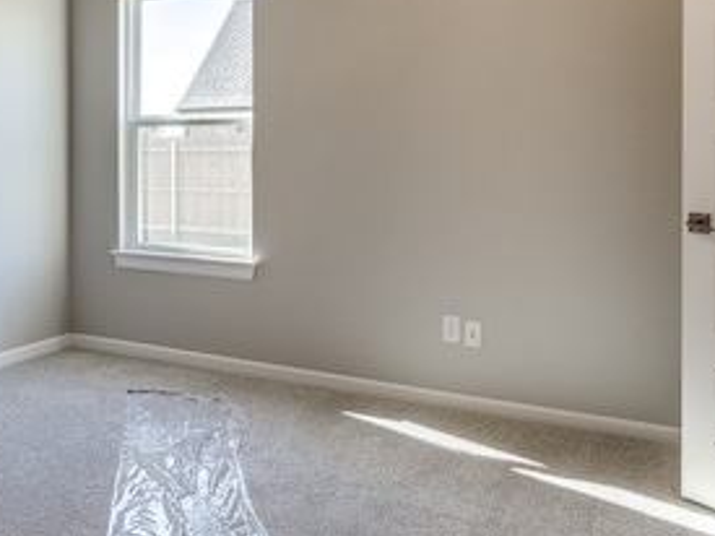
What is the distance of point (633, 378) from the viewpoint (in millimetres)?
3155

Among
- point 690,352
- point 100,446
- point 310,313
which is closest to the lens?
point 690,352

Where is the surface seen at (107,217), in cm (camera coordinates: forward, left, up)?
(443, 142, 31)

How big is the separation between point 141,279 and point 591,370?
2.46 m

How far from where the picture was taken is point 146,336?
14.3 feet

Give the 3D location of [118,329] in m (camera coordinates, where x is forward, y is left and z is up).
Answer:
(4.46, 1.34, -0.32)

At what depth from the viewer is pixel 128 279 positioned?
4397 millimetres

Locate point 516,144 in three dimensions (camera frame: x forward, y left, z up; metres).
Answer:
(3.23, -0.68, 0.54)

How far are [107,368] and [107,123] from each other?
135 cm

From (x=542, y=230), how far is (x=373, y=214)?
0.81 meters

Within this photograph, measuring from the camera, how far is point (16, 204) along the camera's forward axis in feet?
13.8

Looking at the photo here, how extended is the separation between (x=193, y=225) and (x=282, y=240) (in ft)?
2.17

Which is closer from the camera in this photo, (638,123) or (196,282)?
(638,123)

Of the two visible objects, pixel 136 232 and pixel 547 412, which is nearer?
pixel 547 412

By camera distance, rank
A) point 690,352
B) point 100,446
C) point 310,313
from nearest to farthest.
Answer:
point 690,352 → point 100,446 → point 310,313

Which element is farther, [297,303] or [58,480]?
[297,303]

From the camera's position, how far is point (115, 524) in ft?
8.24

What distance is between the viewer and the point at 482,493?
107 inches

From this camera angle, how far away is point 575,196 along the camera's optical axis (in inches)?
124

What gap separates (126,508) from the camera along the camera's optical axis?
2.61 meters

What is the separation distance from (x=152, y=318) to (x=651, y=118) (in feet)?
9.20

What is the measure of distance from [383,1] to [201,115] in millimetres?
1235

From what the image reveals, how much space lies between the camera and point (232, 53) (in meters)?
3.96
